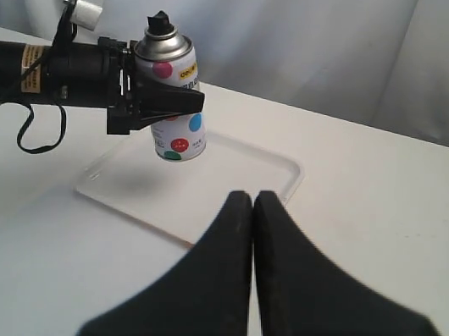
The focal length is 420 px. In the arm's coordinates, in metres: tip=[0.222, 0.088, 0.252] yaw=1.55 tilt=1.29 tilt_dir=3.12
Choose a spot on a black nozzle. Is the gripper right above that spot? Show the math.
Black nozzle: pixel (159, 24)
Where the gripper would land: below the image
Error right in the image ≈ -0.076 m
Error up in the image ≈ 0.276 m
Image right, in the arm's axes = (cos(yaw), sin(yaw)) = (cos(1.55), sin(1.55)) = (0.021, 1.000)
Image up, in the arm's axes = (-sin(yaw), cos(yaw)) = (-1.000, 0.021)
Move = error right · image right + error up · image up = -0.076 · (0.021, 1.000) + 0.276 · (-1.000, 0.021) = (-0.278, -0.070) m
Target = tip + move = (0.222, 0.088) + (-0.278, -0.070) = (-0.056, 0.018) m
Length of the move = √((-0.278)² + (-0.070)²) = 0.287 m
Lined up (within 0.02 m)? 0.287 ≥ 0.02, so no
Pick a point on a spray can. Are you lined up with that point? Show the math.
Spray can: pixel (165, 57)
Where the gripper would land: below the image
Error right in the image ≈ -0.069 m
Error up in the image ≈ 0.261 m
Image right, in the arm's axes = (cos(yaw), sin(yaw)) = (cos(1.55), sin(1.55)) = (0.021, 1.000)
Image up, in the arm's axes = (-sin(yaw), cos(yaw)) = (-1.000, 0.021)
Move = error right · image right + error up · image up = -0.069 · (0.021, 1.000) + 0.261 · (-1.000, 0.021) = (-0.262, -0.064) m
Target = tip + move = (0.222, 0.088) + (-0.262, -0.064) = (-0.040, 0.024) m
Length of the move = √((-0.262)² + (-0.064)²) = 0.270 m
Lined up (within 0.02 m)? 0.270 ≥ 0.02, so no
